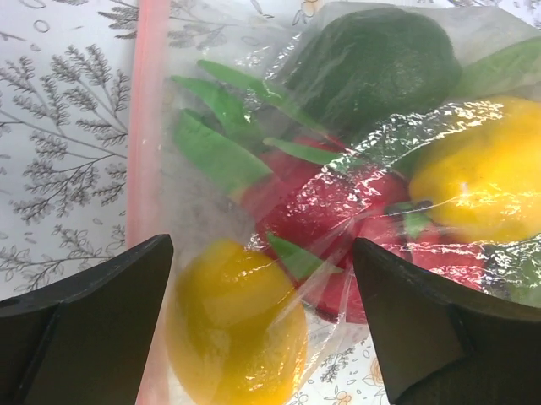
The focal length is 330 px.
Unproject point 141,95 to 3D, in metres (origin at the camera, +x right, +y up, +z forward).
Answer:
(-0.071, 0.064, 0.192)

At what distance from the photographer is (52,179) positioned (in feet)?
0.61

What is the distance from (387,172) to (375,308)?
60mm

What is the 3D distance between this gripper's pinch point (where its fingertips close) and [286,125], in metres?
0.09

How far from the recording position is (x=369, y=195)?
0.473 ft

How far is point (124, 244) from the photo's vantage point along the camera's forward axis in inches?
8.09

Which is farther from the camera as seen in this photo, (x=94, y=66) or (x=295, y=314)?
(x=94, y=66)

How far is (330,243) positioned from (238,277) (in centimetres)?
4.3

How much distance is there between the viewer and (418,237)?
0.15 meters

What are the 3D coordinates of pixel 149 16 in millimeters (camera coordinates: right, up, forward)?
(-65, 107, 185)

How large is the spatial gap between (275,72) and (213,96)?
44 mm

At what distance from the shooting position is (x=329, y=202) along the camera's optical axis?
14.3 cm

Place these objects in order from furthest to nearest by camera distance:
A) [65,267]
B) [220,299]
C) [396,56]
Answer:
[65,267], [396,56], [220,299]

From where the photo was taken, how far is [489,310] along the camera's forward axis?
70 mm

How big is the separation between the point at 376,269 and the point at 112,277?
0.288ft

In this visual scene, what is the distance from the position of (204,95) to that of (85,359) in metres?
0.16

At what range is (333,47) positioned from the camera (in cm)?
19.9

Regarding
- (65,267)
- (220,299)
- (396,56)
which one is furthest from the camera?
(65,267)

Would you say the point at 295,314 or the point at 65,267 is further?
the point at 65,267

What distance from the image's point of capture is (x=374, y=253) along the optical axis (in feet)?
0.40

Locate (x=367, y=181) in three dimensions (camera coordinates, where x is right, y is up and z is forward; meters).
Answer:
(0.045, 0.010, 0.144)

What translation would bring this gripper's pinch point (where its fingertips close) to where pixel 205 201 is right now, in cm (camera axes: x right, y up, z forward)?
(-3.5, 2.1, 5.9)

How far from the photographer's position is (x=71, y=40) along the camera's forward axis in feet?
0.58

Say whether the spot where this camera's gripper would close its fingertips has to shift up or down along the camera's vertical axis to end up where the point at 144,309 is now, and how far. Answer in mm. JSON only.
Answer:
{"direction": "down", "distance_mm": 19}

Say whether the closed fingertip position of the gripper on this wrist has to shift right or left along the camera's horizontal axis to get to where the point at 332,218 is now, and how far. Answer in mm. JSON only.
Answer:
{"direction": "right", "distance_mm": 31}

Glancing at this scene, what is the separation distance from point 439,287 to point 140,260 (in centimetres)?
9.4
